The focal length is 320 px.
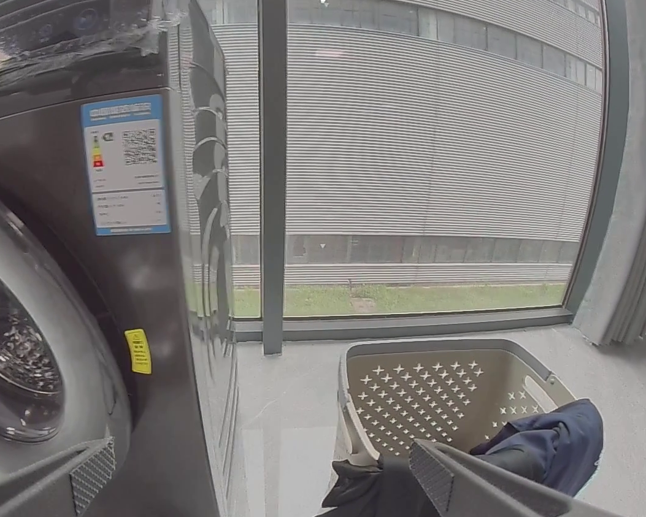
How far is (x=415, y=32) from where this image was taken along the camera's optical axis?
93.5cm

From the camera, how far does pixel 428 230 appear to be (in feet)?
3.884

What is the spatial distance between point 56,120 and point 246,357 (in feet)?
3.110

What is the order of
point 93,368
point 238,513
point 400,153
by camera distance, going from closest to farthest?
point 93,368, point 238,513, point 400,153

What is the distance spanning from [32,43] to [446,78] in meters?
1.154

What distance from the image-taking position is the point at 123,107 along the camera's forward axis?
0.650ft

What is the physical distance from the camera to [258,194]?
97.2 cm

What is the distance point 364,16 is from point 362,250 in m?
0.778

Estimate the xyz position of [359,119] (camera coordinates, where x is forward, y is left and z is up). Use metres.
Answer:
(1.000, -0.126, 0.442)

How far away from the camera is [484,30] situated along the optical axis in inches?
38.29

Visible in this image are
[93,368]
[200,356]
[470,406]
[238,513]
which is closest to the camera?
[93,368]

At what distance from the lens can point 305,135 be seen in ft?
3.223

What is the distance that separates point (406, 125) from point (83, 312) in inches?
42.08

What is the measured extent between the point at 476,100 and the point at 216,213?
3.499 ft

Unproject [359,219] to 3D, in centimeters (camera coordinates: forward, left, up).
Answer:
(111.4, -12.6, 13.3)

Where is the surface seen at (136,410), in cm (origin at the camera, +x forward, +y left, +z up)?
(29.5, 20.6, -17.3)

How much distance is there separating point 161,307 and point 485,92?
4.115ft

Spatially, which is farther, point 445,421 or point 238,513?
point 445,421

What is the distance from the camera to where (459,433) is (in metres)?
0.656

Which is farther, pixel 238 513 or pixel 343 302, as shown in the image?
pixel 343 302

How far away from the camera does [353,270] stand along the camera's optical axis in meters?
1.175

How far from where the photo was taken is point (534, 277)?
54.42 inches

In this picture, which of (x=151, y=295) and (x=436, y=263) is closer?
(x=151, y=295)
